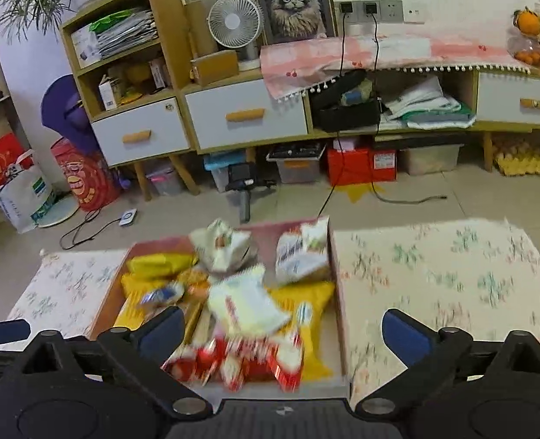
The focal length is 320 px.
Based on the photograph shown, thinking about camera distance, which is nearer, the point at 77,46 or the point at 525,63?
the point at 525,63

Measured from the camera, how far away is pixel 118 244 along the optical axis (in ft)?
3.454

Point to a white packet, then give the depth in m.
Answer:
(246, 304), 0.267 m

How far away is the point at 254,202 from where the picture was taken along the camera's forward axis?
3.557 ft

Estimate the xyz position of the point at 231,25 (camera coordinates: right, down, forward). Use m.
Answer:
(-0.128, -0.616, 0.891)

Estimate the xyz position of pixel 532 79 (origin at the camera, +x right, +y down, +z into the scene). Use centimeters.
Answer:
(82.6, -46.3, 70.0)

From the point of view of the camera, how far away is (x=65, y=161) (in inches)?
46.15

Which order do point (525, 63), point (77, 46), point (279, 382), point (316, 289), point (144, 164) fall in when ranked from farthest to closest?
point (144, 164), point (77, 46), point (525, 63), point (316, 289), point (279, 382)

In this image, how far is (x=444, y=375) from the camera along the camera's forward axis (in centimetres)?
6.1

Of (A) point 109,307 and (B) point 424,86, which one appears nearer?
(A) point 109,307

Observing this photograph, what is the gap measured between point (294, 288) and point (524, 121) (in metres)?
1.038

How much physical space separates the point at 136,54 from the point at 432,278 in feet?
3.888

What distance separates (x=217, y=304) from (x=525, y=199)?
40.85 inches

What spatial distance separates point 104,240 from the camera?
1093 mm

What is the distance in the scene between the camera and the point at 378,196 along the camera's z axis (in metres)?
0.975

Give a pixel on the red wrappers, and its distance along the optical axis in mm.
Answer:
(241,361), 204 mm

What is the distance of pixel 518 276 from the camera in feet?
0.898

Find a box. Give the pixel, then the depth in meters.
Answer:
(339, 297), 0.258 meters

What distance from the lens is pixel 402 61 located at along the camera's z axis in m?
0.788

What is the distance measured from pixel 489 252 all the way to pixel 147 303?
376mm
